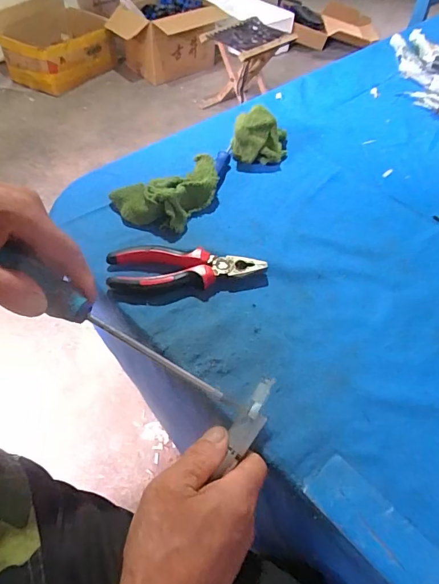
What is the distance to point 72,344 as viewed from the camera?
1102 millimetres

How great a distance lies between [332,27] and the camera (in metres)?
2.31

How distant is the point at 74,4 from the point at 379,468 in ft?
8.04

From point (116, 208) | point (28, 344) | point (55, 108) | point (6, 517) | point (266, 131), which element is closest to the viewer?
point (6, 517)

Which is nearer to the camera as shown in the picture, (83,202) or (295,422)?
(295,422)

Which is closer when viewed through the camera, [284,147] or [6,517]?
[6,517]

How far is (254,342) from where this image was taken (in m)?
0.38

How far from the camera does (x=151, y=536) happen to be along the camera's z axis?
9.69 inches

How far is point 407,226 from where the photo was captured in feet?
1.63

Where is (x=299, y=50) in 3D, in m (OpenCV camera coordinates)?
(0.450, -1.361, 2.306)

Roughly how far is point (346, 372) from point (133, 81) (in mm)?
2092

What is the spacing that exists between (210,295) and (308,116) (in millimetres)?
398

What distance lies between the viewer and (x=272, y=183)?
0.54 metres

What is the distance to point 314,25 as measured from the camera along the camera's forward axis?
2.25 meters

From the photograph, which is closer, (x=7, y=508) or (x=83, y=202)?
(x=7, y=508)

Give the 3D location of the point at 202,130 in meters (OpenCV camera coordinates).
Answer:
(-0.026, -0.239, 0.603)

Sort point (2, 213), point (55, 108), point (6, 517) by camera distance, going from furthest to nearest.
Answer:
point (55, 108) → point (6, 517) → point (2, 213)

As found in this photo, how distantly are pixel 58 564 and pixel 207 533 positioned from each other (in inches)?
5.01

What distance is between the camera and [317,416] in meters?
0.34

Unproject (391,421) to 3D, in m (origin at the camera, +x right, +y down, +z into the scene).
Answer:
(0.144, 0.109, 0.344)

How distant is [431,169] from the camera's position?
1.857ft

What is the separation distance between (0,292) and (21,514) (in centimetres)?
18.1

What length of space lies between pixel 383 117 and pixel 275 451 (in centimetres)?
56.4
